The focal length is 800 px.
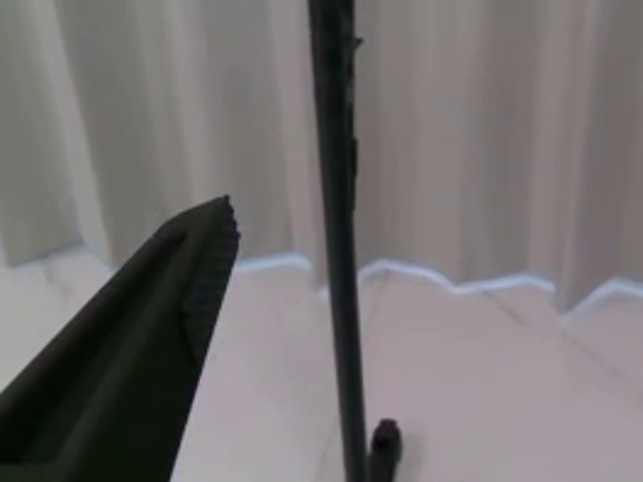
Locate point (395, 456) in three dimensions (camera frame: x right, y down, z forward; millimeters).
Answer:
(100, 279, 1026)

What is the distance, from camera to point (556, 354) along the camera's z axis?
46.97 inches

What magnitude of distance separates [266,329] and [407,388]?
0.26 metres

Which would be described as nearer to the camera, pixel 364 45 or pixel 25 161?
pixel 364 45

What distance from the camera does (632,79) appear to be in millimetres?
1125

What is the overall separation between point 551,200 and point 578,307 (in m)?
0.19

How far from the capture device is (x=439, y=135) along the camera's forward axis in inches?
49.17

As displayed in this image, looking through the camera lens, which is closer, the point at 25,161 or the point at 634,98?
the point at 634,98

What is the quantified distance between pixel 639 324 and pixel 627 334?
0.03 metres

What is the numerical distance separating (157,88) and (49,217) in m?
0.32

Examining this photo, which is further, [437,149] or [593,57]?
[437,149]

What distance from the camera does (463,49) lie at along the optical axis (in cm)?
116.5

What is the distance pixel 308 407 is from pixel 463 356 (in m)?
0.25

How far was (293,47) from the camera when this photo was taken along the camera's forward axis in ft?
3.94

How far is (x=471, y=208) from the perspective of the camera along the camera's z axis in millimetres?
1283

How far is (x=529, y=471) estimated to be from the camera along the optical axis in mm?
1002

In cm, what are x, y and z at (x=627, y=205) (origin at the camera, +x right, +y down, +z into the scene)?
(50.1, -5.8, 123.4)

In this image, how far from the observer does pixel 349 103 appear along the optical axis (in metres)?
0.62

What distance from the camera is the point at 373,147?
129.3 cm

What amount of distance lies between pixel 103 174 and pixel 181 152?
0.423ft

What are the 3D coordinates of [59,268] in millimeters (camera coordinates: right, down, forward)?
(-437, 48, 1471)
